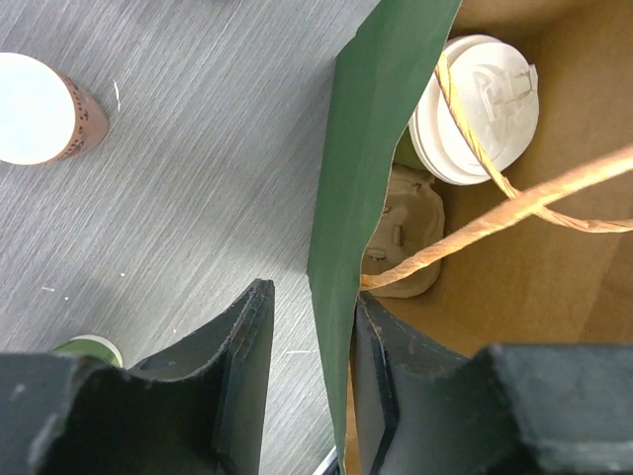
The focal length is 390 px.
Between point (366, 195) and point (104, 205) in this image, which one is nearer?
point (366, 195)

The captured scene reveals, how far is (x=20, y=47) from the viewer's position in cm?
31.4

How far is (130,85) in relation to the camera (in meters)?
0.33

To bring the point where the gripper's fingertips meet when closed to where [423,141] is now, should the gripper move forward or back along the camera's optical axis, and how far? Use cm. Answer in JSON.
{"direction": "forward", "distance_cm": 8.4}

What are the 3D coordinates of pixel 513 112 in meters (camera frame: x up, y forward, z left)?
(0.081, 0.245, -0.125)

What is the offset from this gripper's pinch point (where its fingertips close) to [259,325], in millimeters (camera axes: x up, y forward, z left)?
(-7, -35, 14)

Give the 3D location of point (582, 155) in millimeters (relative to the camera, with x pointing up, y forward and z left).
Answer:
(46, 213, -147)

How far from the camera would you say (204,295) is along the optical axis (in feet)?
1.24

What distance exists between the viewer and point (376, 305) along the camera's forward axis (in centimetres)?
11.3

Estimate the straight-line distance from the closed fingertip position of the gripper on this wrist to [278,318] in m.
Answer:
0.25

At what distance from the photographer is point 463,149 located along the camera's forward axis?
23.9 cm

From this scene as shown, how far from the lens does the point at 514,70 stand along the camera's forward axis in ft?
0.77

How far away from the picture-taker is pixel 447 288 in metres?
0.33

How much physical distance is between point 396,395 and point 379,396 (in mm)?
13

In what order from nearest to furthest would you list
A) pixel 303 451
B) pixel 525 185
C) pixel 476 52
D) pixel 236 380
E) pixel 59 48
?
pixel 236 380 → pixel 476 52 → pixel 525 185 → pixel 59 48 → pixel 303 451

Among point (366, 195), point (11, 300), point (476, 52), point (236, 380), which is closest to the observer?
point (236, 380)

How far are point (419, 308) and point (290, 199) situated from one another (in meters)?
0.15

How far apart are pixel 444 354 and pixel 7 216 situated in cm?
39.7

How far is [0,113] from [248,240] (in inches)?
8.05

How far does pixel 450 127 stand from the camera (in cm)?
23.1

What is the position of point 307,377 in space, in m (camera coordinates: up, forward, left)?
(-0.146, 0.410, 0.011)

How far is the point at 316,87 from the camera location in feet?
1.16

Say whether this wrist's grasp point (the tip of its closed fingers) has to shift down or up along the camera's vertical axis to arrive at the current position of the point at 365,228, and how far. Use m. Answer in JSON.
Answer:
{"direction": "up", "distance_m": 0.022}

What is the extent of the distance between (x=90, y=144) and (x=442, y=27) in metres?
0.29

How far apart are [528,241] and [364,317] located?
18.3 centimetres

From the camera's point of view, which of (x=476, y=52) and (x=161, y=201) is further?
(x=161, y=201)

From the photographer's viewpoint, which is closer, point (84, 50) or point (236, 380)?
point (236, 380)
